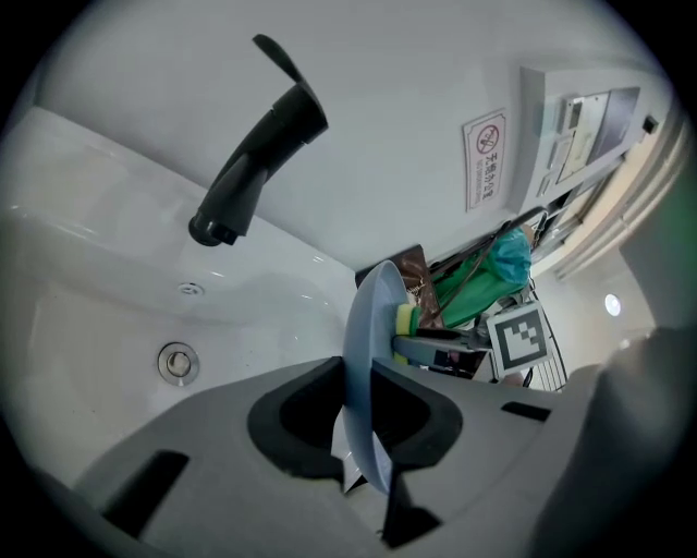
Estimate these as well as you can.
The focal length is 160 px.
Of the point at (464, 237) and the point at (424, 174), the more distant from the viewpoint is the point at (464, 237).
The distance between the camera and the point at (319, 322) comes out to 32.5 cm.
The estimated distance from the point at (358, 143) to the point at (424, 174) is 14.8 cm.
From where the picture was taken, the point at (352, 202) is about 29.3 cm away.
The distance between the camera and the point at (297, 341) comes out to 31.3 cm.
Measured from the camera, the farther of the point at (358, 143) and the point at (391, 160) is the point at (391, 160).
